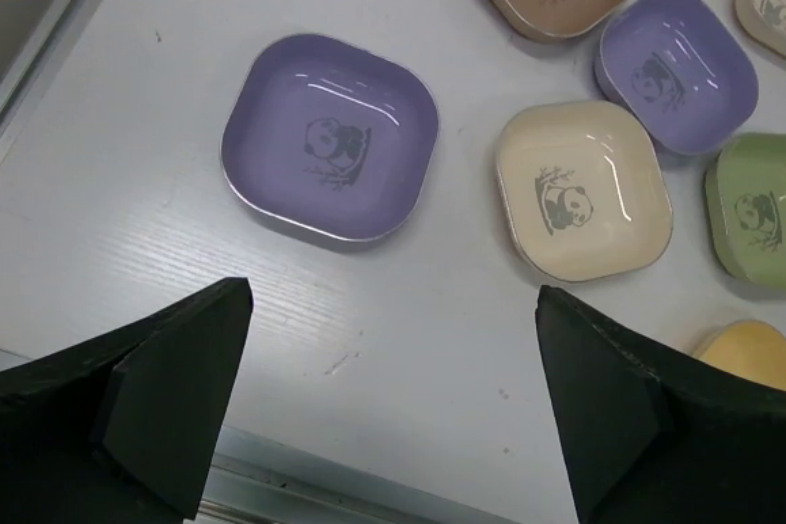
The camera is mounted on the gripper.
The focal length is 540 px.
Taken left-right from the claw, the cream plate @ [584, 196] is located 15 cm right.
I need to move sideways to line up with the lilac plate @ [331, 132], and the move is 6 cm left.
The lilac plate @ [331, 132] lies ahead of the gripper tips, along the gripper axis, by 24 cm.
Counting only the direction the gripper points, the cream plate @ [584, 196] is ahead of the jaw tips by 23 cm.
